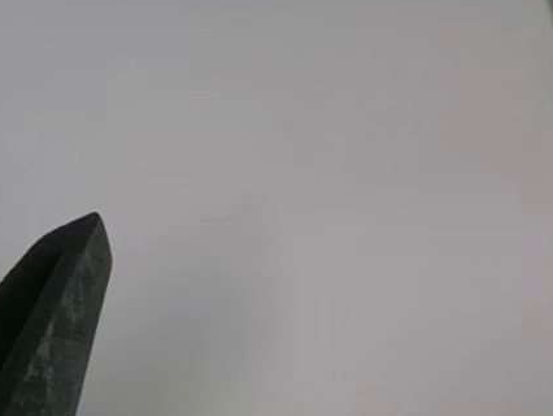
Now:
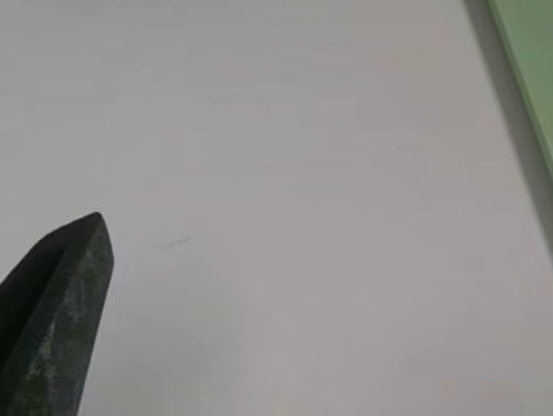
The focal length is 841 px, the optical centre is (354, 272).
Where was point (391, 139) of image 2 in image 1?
[457, 118]
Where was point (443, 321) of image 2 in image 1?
[504, 312]
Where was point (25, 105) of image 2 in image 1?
[81, 70]
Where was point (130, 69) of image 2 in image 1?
[189, 35]
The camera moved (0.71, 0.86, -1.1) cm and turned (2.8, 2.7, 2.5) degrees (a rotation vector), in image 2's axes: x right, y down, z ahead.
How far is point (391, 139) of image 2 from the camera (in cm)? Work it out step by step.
Same point in image 1: (457, 118)
Lens distortion: small
With the camera's turn undone = (457, 118) rotated by (-2.8, -2.7, -2.5) degrees = (411, 157)
Parallax in x = 411 - 391 = 20 px
Pixels from centre = 411 - 354 = 57 px
Depth = (focal length * move right - pixels from centre * move ahead) / parallax = (841 * 0.71 - 57 * (-1.1)) / 20 = (597.11 - (-62.7)) / 20 = 659.81 / 20 = 33.0 cm
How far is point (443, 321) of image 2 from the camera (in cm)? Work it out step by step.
Same point in image 1: (504, 312)
Lens distortion: small
With the camera's turn undone = (504, 312) rotated by (-2.8, -2.7, -2.5) degrees = (466, 347)
Parallax in y = 347 - 321 = 26 px
Pixels from centre = 347 - 272 = 75 px
Depth = (focal length * move down - pixels from centre * move ahead) / parallax = (841 * 0.86 - 75 * (-1.1)) / 26 = (723.26 - (-82.5)) / 26 = 805.76 / 26 = 31.0 cm
